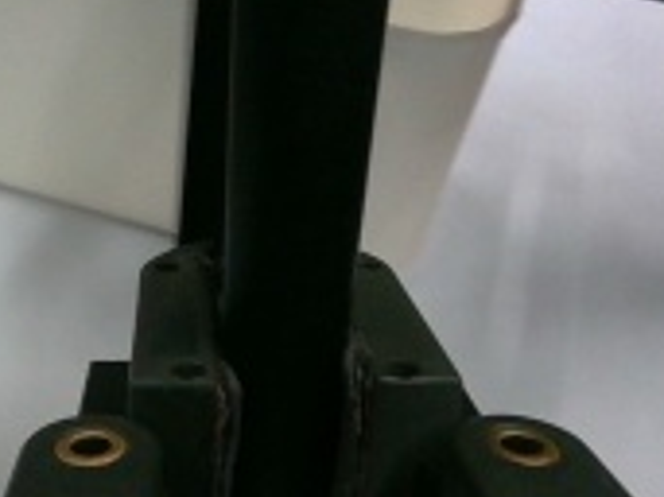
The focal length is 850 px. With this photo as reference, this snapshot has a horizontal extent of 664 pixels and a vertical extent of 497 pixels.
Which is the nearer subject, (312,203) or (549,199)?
(312,203)

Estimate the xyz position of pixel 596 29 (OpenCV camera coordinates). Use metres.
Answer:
(0.118, -0.100, 0.420)

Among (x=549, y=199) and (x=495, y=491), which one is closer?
(x=495, y=491)

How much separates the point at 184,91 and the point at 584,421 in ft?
0.483

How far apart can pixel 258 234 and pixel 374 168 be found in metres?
0.160

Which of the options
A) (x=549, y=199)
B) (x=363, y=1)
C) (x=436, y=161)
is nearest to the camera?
(x=363, y=1)

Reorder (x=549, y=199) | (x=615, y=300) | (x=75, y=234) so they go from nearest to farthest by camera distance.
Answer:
1. (x=75, y=234)
2. (x=615, y=300)
3. (x=549, y=199)

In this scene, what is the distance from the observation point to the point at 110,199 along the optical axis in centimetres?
26.6

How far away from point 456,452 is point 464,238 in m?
0.232

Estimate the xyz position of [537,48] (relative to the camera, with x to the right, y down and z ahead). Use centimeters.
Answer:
(8.8, -8.8, 40.0)

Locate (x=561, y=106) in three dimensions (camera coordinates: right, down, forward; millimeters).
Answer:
(91, -57, 369)

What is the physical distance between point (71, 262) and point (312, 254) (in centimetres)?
20.2

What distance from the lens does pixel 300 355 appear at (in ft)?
0.265

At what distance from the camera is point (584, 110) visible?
0.370 meters

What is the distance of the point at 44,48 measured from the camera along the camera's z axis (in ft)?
0.754

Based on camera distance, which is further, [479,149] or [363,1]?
[479,149]

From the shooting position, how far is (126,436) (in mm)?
71

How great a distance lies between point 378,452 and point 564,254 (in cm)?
23.8

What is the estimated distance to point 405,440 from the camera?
0.079m

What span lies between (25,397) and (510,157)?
205 mm

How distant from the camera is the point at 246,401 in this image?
83 millimetres

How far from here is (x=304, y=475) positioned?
8.5cm

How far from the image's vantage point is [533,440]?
7.7 centimetres
